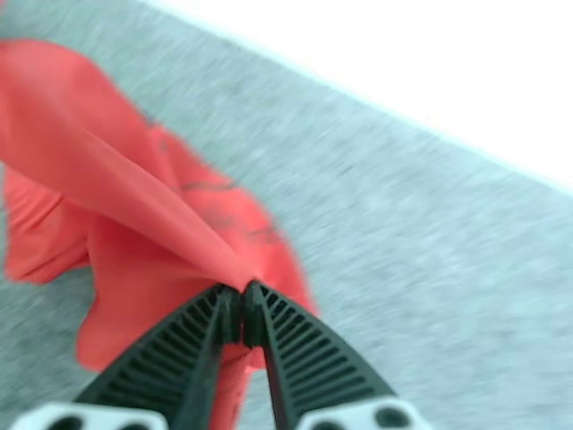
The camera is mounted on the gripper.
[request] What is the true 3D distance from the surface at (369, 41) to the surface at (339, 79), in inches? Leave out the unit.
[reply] 1.8
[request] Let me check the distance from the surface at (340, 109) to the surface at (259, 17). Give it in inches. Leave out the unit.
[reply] 4.6
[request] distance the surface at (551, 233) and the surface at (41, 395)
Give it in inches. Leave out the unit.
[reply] 15.7
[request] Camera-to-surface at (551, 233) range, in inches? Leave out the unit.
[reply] 13.8
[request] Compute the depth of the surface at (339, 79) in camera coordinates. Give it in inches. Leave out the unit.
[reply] 15.7
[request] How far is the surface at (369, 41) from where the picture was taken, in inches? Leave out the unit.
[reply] 14.3
